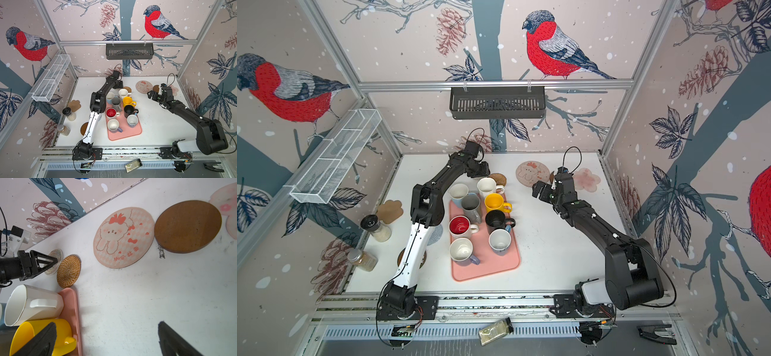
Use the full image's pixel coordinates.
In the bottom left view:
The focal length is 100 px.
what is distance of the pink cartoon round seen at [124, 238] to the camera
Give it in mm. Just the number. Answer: 278
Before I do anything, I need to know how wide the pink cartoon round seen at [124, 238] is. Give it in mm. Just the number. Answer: 177
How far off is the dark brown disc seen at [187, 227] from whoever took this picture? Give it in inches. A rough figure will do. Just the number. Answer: 8
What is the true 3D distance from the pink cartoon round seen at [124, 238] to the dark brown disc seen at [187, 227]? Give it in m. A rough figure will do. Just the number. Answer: 0.14
